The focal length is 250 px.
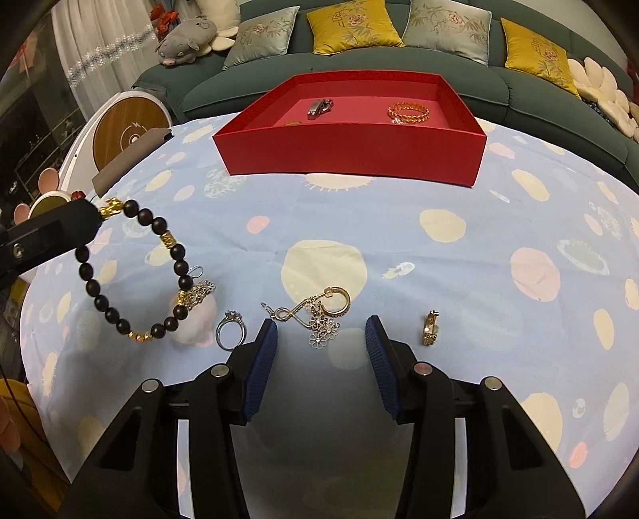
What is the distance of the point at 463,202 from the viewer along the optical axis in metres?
0.166

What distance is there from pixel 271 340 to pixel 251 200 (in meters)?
0.137

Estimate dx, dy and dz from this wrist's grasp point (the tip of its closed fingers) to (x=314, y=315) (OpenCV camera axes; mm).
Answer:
(-4, -5, 4)

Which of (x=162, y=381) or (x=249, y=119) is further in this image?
(x=249, y=119)

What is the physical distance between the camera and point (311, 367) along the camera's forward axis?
11.7cm

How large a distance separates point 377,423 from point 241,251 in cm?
14.1

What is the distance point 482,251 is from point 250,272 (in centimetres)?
15.6

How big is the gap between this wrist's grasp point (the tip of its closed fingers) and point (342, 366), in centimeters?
2.5

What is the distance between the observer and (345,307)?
0.134 meters

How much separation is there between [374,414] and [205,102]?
4.046ft

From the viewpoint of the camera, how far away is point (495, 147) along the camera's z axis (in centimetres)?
20.9

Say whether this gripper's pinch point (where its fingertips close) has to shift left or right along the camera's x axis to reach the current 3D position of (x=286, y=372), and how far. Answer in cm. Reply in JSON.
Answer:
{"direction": "left", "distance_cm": 1.8}

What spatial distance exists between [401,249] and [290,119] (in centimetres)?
26.1

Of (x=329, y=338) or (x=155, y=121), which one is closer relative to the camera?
(x=329, y=338)

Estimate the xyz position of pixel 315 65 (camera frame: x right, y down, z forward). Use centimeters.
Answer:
(-1.4, -72.1, 70.8)

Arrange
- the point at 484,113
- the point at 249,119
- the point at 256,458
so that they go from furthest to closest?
the point at 484,113 → the point at 249,119 → the point at 256,458

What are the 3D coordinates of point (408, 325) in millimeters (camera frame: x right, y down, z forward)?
(47, 35, 121)

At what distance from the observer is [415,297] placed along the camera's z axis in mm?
130

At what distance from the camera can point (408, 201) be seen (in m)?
0.174

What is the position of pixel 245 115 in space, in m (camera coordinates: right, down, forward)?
(-0.084, -0.164, 0.238)

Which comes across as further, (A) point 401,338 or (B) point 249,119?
(B) point 249,119

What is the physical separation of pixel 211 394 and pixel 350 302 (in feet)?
0.297

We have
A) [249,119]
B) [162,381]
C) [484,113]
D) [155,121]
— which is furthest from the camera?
[155,121]

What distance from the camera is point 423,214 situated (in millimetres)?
165

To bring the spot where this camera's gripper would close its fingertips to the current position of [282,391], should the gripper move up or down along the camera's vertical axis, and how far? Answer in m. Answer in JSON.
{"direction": "down", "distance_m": 0.031}

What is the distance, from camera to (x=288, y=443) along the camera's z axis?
0.094 meters

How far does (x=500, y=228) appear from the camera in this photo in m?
0.146
